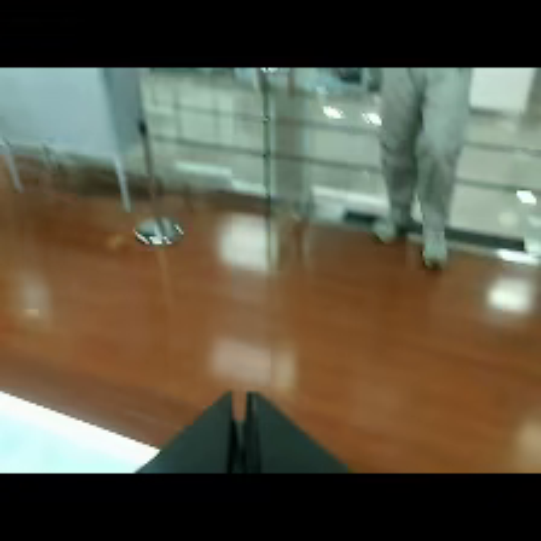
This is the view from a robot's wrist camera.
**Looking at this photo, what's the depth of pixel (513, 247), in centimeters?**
~200.8 cm

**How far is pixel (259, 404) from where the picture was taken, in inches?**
~7.0 in

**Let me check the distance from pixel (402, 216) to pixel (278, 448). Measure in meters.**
~2.031 m

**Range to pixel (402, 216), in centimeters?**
~205.0 cm

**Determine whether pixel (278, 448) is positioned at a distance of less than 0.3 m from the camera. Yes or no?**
yes

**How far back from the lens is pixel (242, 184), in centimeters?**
~242.1 cm

